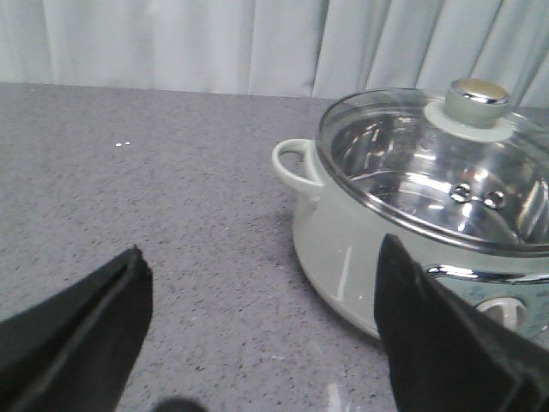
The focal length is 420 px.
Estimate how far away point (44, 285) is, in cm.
37.3
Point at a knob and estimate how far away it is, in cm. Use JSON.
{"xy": [477, 102], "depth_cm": 31.4}
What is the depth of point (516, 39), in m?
0.731
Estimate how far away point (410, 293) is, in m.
0.097
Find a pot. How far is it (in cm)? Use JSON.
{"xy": [460, 199], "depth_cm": 42.9}
